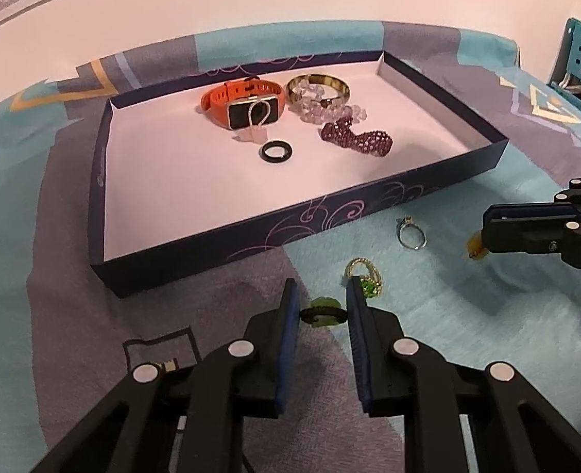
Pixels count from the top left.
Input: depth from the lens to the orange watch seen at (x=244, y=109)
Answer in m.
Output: 0.231
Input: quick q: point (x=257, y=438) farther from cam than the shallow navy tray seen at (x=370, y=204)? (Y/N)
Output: N.
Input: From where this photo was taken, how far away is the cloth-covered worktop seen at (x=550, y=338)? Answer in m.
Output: 0.134
